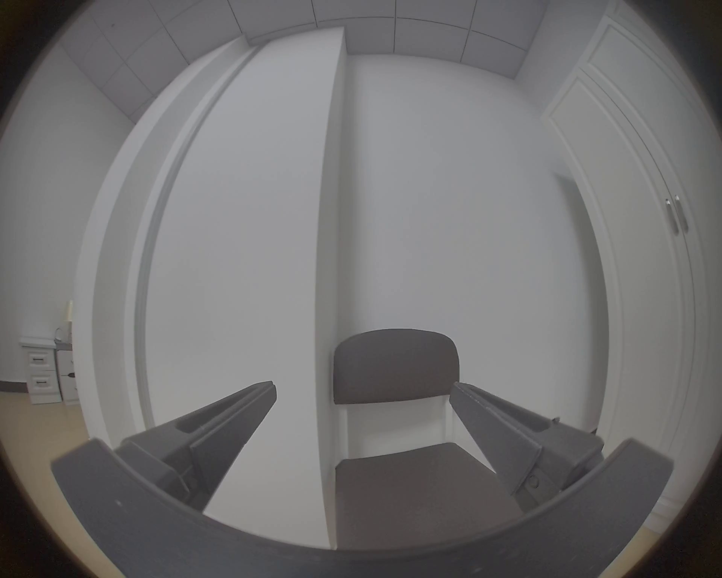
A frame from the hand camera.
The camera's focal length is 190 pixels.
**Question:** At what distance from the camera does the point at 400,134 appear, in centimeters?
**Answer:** about 78.5 centimeters

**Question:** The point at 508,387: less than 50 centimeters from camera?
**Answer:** no

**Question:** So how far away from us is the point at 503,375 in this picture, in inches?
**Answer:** about 23.9 inches

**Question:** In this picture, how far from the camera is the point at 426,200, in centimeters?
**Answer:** about 72.5 centimeters

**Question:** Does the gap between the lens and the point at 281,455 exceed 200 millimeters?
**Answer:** yes

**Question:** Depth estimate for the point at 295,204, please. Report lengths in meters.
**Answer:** about 0.423 meters

